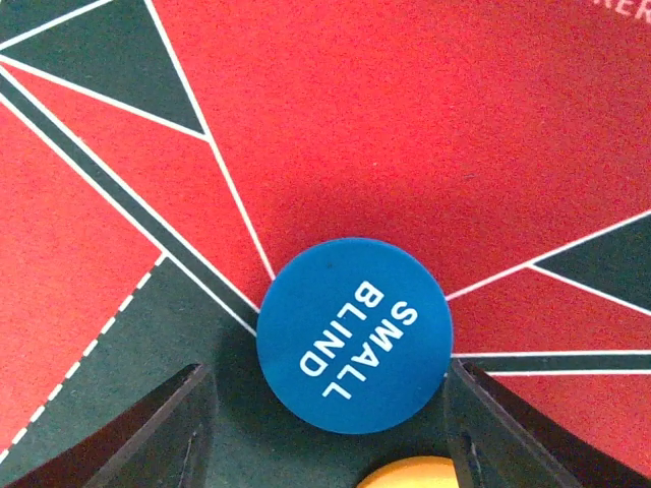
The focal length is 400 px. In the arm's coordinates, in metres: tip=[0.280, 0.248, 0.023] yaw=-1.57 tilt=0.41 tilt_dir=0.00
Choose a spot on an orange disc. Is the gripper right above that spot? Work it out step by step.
Orange disc: pixel (407, 474)
Where the gripper would land: (330, 383)
Gap right in the image ≈ 0.020 m
Gap up in the image ≈ -0.024 m
Image right, in the arm's axes = (cos(yaw), sin(yaw)) = (cos(-1.57), sin(-1.57)) = (0.001, -1.000)
Image up, in the arm's axes = (-sin(yaw), cos(yaw)) = (1.000, 0.001)
Move = gap right * image right + gap up * image up = 0.020 * (0.001, -1.000) + (-0.024) * (1.000, 0.001) = (-0.024, -0.020) m
New position = tip + move = (0.280, 0.248) + (-0.024, -0.020) = (0.256, 0.228) m
Distance to move = sqrt((-0.024)^2 + (-0.020)^2) = 0.031 m
Lined up (within 0.02 m)? 0.031 >= 0.02, so no
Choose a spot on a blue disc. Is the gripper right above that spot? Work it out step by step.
Blue disc: pixel (353, 333)
Where the gripper would land: (330, 383)
Gap right in the image ≈ 0.006 m
Gap up in the image ≈ 0.013 m
Image right, in the arm's axes = (cos(yaw), sin(yaw)) = (cos(-1.57), sin(-1.57)) = (0.001, -1.000)
Image up, in the arm's axes = (-sin(yaw), cos(yaw)) = (1.000, 0.001)
Move = gap right * image right + gap up * image up = 0.006 * (0.001, -1.000) + 0.013 * (1.000, 0.001) = (0.013, -0.006) m
New position = tip + move = (0.280, 0.248) + (0.013, -0.006) = (0.293, 0.242) m
Distance to move = sqrt(0.013^2 + (-0.006)^2) = 0.014 m
Lined up (within 0.02 m)? 0.014 < 0.02, so yes
